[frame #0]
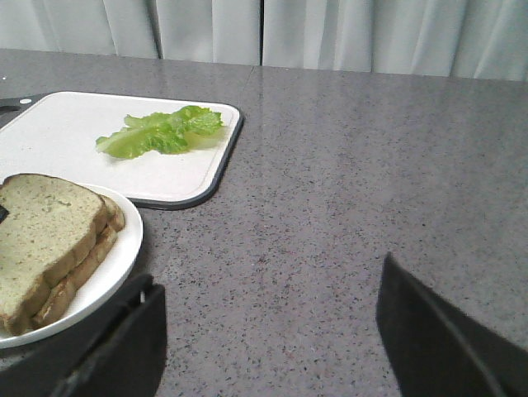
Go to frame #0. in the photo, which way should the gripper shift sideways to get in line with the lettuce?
Left.
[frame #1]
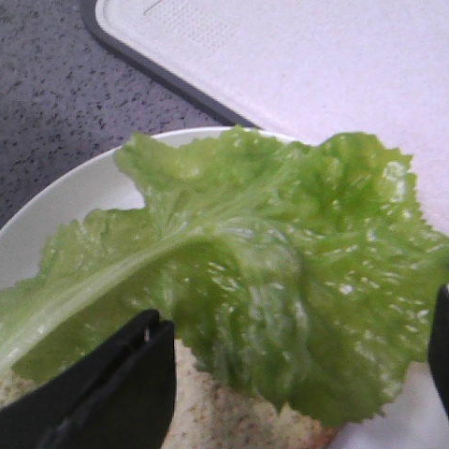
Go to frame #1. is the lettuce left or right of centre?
Right.
